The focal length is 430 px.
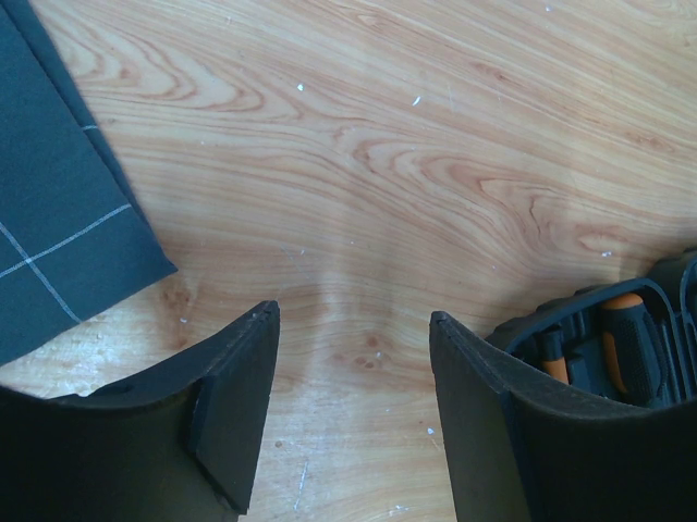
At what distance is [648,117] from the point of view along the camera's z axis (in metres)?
0.306

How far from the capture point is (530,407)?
0.067m

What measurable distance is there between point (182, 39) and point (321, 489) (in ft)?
0.690

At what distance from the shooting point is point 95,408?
46 mm

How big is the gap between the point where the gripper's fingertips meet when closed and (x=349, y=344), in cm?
5.9

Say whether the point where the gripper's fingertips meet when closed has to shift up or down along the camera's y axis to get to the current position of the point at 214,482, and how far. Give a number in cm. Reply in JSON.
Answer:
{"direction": "down", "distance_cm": 2.5}

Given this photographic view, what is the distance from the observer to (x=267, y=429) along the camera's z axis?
18.7cm

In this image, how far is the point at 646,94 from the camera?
30.6 centimetres

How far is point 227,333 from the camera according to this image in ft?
0.370

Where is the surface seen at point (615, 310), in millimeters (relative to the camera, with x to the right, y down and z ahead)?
(150, 26, 242)

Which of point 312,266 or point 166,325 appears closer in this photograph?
point 166,325

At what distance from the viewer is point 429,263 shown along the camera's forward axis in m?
0.225

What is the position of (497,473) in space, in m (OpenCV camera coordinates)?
(0.026, 0.038, 0.077)

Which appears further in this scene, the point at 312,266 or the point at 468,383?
the point at 312,266

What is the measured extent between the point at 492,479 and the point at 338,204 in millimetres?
149

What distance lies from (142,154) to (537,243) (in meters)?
0.217

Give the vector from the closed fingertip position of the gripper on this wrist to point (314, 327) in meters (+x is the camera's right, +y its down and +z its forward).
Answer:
(-0.018, 0.011, 0.049)

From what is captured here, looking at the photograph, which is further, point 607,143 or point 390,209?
point 607,143

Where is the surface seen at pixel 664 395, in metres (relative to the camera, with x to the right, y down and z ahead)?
(0.185, 0.078, 0.250)

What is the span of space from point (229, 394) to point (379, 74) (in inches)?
7.24

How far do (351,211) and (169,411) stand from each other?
15.5 centimetres

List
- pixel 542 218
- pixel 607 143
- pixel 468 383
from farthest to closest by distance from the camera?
pixel 607 143
pixel 542 218
pixel 468 383

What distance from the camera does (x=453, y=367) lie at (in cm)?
11.1

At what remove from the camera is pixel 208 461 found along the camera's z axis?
8.1 centimetres

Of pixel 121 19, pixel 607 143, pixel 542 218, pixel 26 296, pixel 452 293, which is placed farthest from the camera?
pixel 607 143

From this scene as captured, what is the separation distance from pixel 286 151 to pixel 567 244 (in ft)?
0.603

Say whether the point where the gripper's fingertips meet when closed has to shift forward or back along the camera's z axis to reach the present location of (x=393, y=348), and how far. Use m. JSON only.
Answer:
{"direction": "forward", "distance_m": 0.065}
